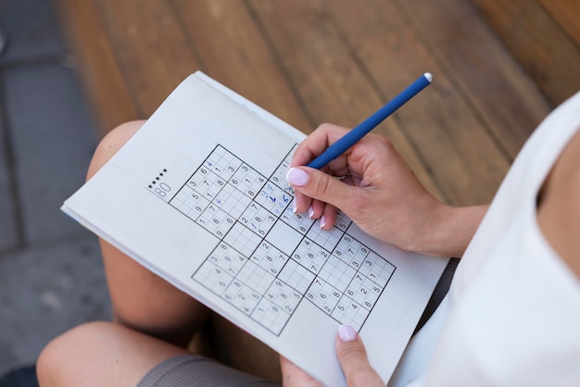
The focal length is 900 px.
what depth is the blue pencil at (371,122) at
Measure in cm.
The blue pencil at (371,122) sits about 69.6cm away.
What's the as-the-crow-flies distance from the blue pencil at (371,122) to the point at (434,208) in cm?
Straight line: 9.4cm.
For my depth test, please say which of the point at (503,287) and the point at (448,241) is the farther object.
The point at (448,241).
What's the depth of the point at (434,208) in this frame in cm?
Maybe 73.3cm.
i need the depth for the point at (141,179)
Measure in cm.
Around 68.6cm.
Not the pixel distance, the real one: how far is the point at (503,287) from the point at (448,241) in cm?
I'd say 19.0cm.
